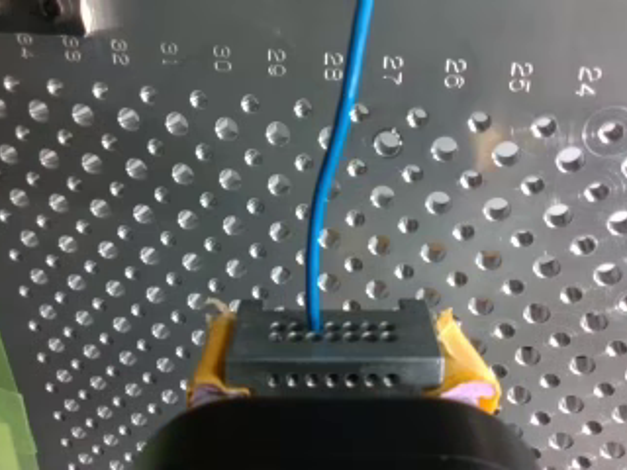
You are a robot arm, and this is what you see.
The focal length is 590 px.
(1) Work out how far the spot at (281, 147) is from the spot at (28, 143).
1. 8.9 inches
2. 4.3 inches
3. 1.0 inches
4. 2.1 inches
Solution: 2
(2) Work out how far the spot at (618, 241) is from the spot at (400, 253).
1. 2.9 inches
2. 5.4 inches
3. 1.6 inches
Solution: 1
(3) Work out how far the spot at (30, 384) is from the spot at (18, 153).
1. 5.4 inches
2. 8.7 inches
Solution: 1
(4) How much more distant from the viewpoint is the spot at (30, 384) than the spot at (400, 253)?
1. 3.8 inches
2. 7.2 inches
3. 2.0 inches
Solution: 1
(5) Camera-to-spot at (28, 143) range?
1. 9.7 inches
2. 6.4 inches
3. 2.8 inches
4. 4.2 inches
Solution: 1
(6) Which sits in front relative to the camera, the spot at (18, 153) or the spot at (281, 147)?
1. the spot at (18, 153)
2. the spot at (281, 147)
Solution: 2
(7) How far into the scene is the spot at (618, 241), counting from the camera?
1. 16.5 inches
2. 7.8 inches
Solution: 2
(8) what depth is the spot at (185, 286) at
1. 10.2 inches
2. 6.5 inches
3. 4.2 inches
Solution: 1
